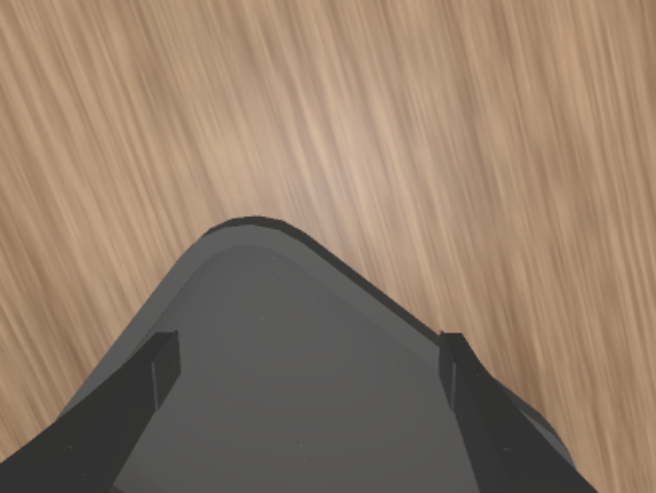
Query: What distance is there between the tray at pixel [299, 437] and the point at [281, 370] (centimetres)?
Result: ~3.3 centimetres
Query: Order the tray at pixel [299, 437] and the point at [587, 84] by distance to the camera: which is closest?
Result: the point at [587, 84]
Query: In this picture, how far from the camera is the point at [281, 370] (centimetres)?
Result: ~23.4 centimetres
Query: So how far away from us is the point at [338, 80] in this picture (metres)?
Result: ~0.204 metres
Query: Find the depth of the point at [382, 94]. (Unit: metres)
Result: ~0.205 metres
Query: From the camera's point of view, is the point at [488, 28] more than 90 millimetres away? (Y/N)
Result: Y
